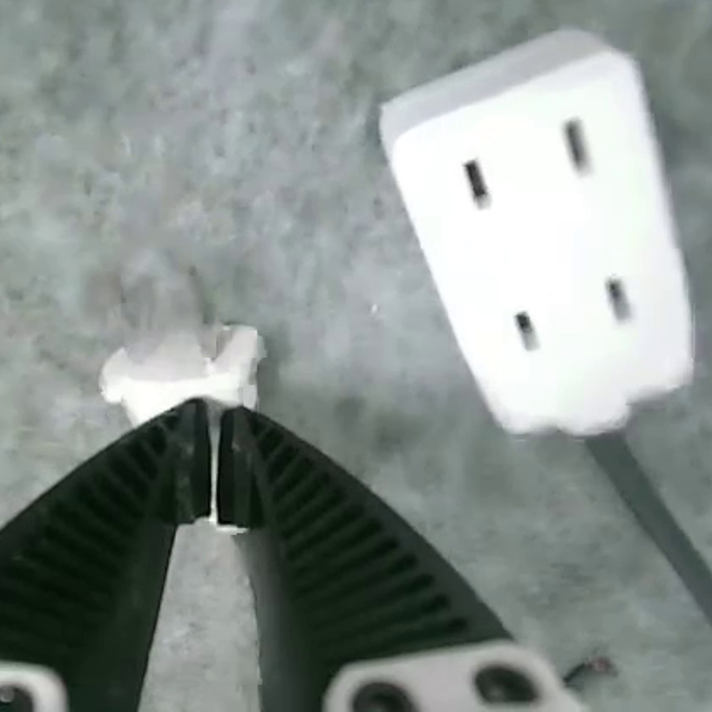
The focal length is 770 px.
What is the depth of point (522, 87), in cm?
9.1
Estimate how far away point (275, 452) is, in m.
0.116
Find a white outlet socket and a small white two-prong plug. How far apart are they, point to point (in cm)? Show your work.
White outlet socket: at (547, 235), depth: about 9.8 cm
Small white two-prong plug: at (181, 373), depth: about 12.0 cm
Gap across the image: about 5.3 cm
Depth gap = 12.0 - 9.8 = 2.2 cm
Distance = sqrt(gap across the image^2 + depth gap^2) = sqrt(5.3^2 + 2.2^2) = 5.7 cm
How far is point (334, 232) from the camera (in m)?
0.118
